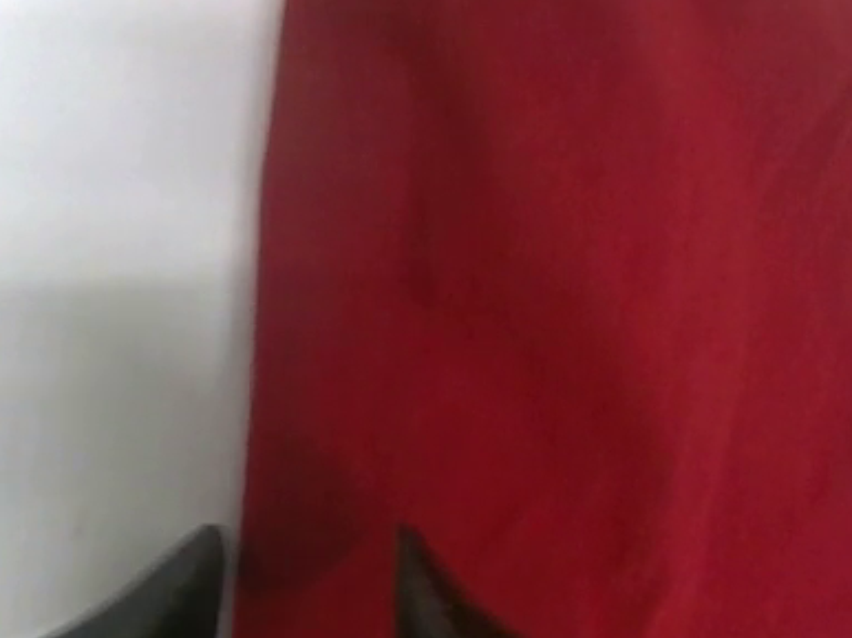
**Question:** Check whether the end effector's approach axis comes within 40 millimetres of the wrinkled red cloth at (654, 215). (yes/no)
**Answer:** no

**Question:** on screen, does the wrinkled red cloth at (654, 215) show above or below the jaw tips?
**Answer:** above

